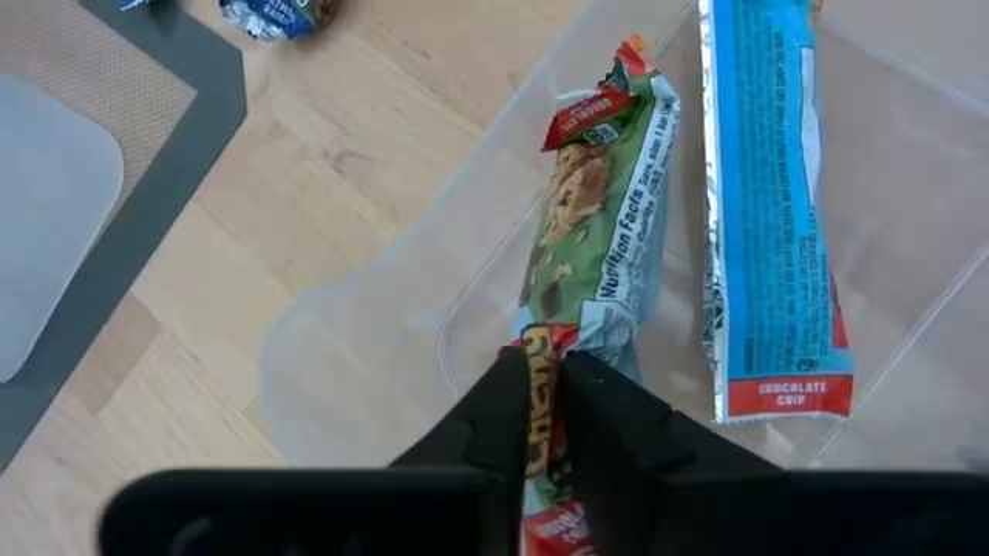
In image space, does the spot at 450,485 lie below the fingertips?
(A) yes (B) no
A
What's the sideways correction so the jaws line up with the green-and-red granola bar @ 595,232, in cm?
right: 1.1 centimetres
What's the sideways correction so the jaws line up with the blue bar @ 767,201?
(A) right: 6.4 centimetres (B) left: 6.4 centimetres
A
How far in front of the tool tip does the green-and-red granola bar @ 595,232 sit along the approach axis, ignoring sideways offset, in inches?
0.3 inches
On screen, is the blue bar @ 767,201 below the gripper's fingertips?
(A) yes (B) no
B
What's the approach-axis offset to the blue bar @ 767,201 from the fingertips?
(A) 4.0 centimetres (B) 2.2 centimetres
A
